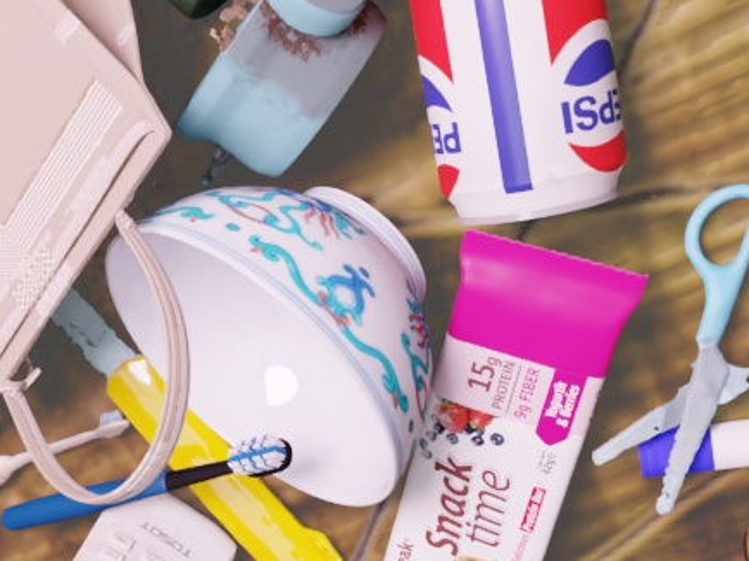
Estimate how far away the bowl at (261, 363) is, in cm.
62.1
